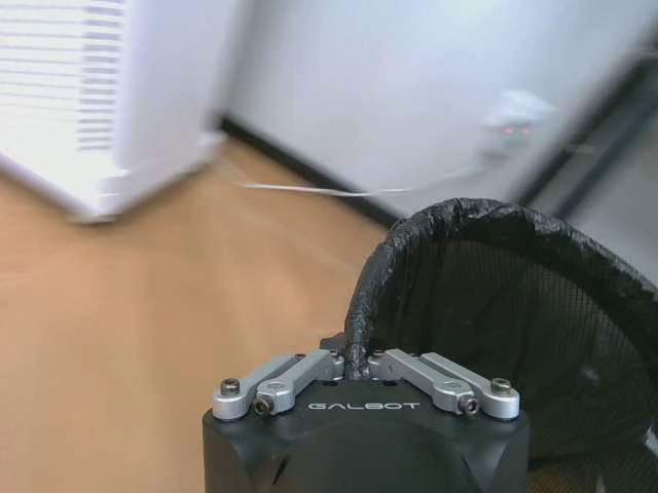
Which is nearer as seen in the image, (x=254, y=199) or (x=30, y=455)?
(x=30, y=455)

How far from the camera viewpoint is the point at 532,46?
2.484 feet

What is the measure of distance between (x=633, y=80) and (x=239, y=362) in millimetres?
746

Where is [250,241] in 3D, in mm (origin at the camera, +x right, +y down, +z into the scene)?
(-159, -24, 814)

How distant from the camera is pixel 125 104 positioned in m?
0.528

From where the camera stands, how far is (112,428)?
0.478 meters

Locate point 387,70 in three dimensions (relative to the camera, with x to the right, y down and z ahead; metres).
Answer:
(0.122, -0.390, 0.857)

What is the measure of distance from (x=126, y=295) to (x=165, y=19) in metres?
0.389

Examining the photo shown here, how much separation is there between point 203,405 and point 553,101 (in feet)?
2.722

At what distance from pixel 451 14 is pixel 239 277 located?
2.114 feet

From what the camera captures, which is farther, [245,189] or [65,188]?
[245,189]

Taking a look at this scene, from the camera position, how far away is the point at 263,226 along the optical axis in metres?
0.865

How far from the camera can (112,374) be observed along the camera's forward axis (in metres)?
0.522

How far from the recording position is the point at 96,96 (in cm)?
50.8

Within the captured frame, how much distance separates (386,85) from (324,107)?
0.150m

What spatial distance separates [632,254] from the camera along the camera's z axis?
88.4 cm

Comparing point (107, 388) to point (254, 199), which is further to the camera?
point (254, 199)

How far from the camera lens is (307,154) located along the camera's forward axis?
100.2 cm

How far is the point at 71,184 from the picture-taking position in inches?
23.42

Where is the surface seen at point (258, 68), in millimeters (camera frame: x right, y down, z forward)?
(-165, -431, 937)

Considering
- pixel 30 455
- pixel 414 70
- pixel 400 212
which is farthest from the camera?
pixel 400 212

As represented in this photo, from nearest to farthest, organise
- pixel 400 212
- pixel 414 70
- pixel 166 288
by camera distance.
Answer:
pixel 166 288
pixel 414 70
pixel 400 212

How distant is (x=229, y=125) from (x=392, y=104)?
0.406 meters
